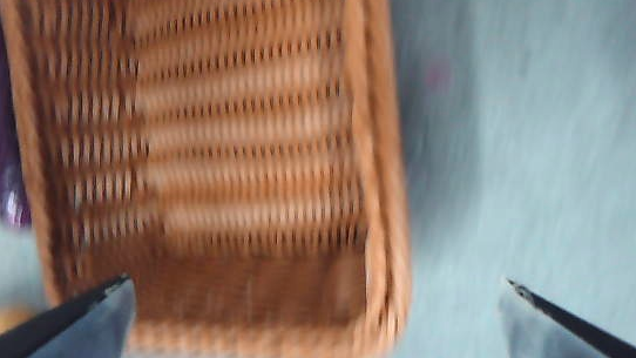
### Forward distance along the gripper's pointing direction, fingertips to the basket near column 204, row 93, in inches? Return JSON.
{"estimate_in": 6.5}

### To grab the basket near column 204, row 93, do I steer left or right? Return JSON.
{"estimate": "left"}

